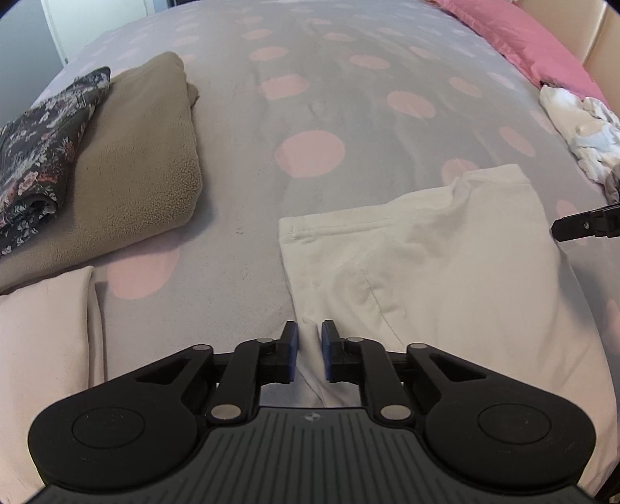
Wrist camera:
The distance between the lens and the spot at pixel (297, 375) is 18 centimeters.
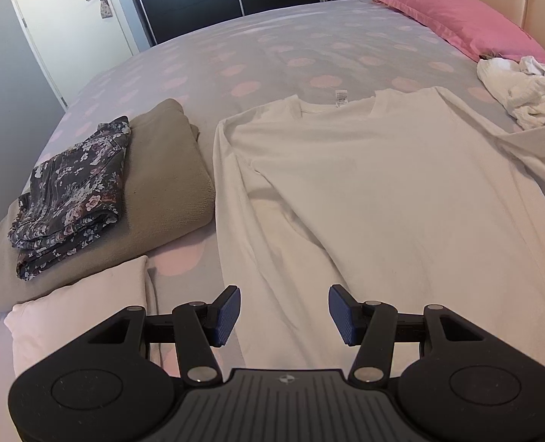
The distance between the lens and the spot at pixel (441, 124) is 42 centimeters.
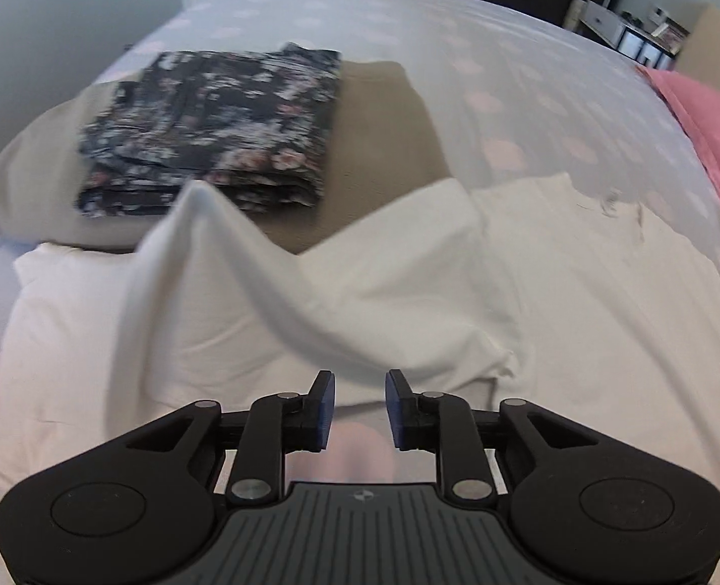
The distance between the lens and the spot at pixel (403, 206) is 30 centimeters.
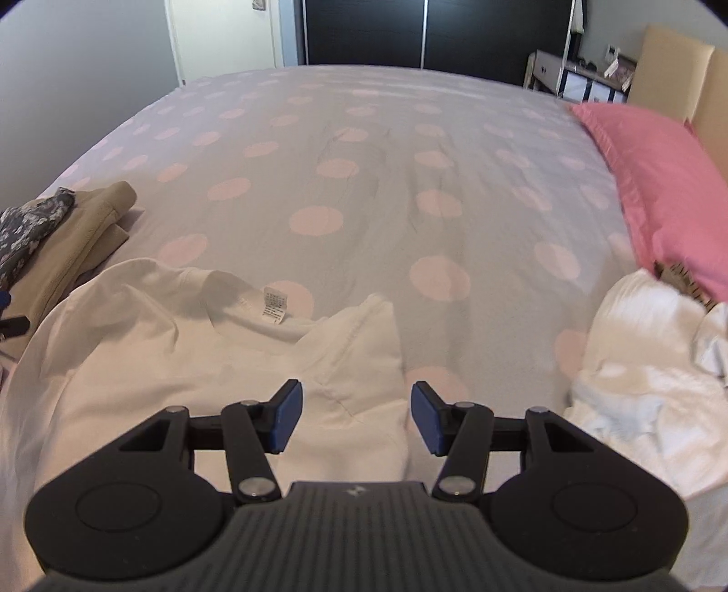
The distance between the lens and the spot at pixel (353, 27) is 160 centimeters.
